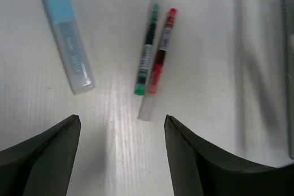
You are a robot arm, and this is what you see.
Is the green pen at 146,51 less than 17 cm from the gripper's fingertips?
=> Yep.
